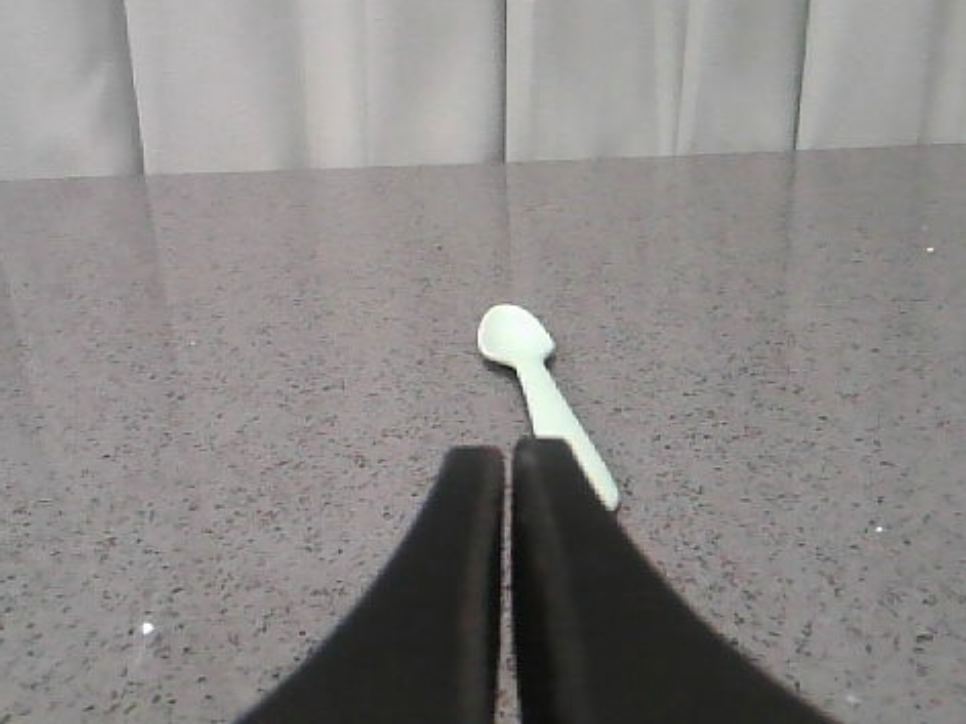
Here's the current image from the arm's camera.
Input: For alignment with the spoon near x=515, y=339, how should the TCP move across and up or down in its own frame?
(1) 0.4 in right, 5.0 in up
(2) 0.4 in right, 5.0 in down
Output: 2
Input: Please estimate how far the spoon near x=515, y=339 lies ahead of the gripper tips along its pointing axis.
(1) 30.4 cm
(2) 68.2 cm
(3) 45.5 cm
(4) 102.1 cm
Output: 1
